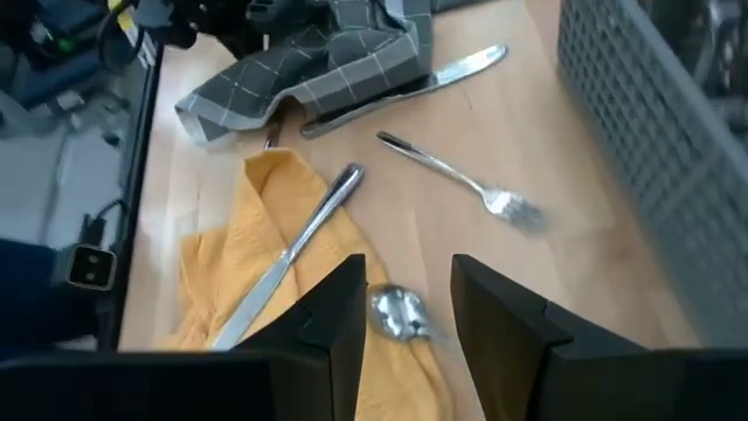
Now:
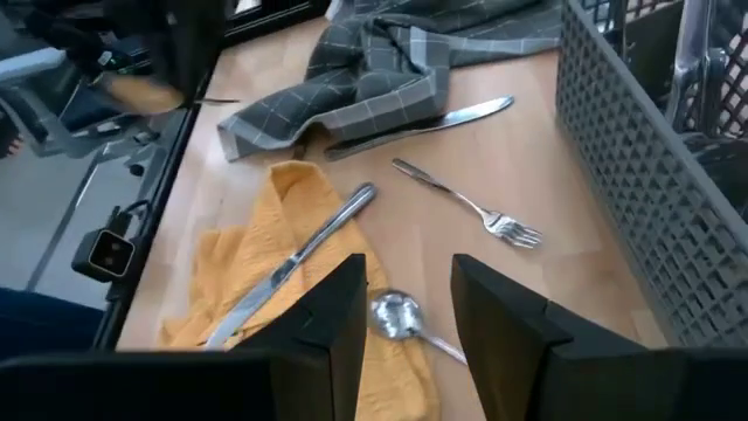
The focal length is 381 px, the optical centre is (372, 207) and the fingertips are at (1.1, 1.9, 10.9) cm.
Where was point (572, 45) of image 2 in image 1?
out of view
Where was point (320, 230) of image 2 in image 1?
[308, 225]
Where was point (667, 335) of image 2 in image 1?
[689, 316]
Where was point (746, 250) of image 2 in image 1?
out of view
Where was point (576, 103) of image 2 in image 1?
[582, 54]
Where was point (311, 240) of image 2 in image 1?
[299, 236]
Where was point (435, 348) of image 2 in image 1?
[439, 344]
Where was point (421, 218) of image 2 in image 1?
[415, 200]
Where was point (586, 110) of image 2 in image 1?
[593, 62]
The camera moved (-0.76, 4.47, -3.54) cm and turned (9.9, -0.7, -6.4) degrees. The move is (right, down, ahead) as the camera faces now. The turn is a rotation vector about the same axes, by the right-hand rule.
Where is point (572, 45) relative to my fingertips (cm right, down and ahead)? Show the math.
In image 1: out of view, so can't triangulate
Estimated depth ≈ 28.6 cm
Right of the camera ≈ 15.2 cm
Down from the camera ≈ -12.3 cm
From the fingertips = (right, down, depth) - fingertips = (15.2, -12.3, 28.6) - (1.1, 1.9, 10.9) = (14.1, -14.2, 17.7) cm
If I closed now, would that point be between the fingertips? no
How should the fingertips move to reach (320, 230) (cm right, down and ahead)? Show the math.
In image 1: (308, 225)
Lens distortion: small
Corrected for the turn = (308, 225) rotated by (-9.9, 0.7, 6.4) degrees = (306, 285)
Parallax in y = 285 - 230 = 55 px
Pixels from centre = 285 - 207 = 78 px
Depth = (focal length × move down - pixels from centre × move ahead) / parallax = (381 × 4.47 - 78 × (-3.54)) / 55 = (1703.07 - (-276.12)) / 55 = 1979.19 / 55 = 36.0 cm
Right of the camera = (x - centre x) × depth / focal length = (320 - 372) × 36.0 / 381 = -4.9 cm
Down from the camera = (y - centre y) × depth / focal length = (230 - 207) × 36.0 / 381 = 2.2 cm
From the fingertips = (right, down, depth) - fingertips = (-4.9, 2.2, 36.0) - (1.1, 1.9, 10.9) = (-6.0, 0.3, 25.1) cm
If I closed now, would that point be between the fingertips? no
